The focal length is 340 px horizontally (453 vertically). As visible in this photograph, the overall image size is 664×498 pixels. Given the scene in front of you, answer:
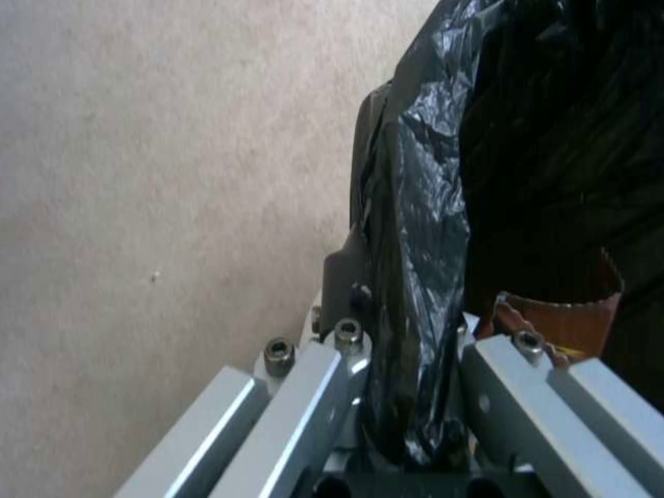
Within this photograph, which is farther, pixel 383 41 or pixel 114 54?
pixel 383 41

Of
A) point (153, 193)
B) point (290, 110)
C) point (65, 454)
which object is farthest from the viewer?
point (290, 110)

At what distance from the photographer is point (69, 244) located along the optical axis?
0.36 metres

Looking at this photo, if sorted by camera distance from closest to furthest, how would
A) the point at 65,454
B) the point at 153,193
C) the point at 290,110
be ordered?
the point at 65,454, the point at 153,193, the point at 290,110

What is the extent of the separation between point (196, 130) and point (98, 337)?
0.21 meters

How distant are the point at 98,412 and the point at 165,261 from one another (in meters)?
0.13

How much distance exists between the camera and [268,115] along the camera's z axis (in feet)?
1.54

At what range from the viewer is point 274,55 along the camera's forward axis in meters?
0.51

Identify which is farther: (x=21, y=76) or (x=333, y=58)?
(x=333, y=58)

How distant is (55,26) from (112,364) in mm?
345

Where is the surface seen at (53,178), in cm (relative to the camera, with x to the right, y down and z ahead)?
(-31.0, -5.9, 37.8)

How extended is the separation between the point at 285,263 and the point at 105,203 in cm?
20.8

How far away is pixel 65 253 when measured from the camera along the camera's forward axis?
1.170 feet

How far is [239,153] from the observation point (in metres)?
0.44

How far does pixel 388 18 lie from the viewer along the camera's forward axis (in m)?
0.59

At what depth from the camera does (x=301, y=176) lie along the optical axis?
1.475ft

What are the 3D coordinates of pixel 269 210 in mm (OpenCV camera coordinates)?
(-77, -36, 424)

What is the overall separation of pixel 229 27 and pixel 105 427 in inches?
16.48

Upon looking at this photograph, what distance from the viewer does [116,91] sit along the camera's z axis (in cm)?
42.7

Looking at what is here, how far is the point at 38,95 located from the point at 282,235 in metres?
0.31

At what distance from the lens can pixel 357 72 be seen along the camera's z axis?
53.3 cm

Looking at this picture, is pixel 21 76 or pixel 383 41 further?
pixel 383 41

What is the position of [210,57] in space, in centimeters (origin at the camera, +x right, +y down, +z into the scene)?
(-17.0, -20.0, 47.7)
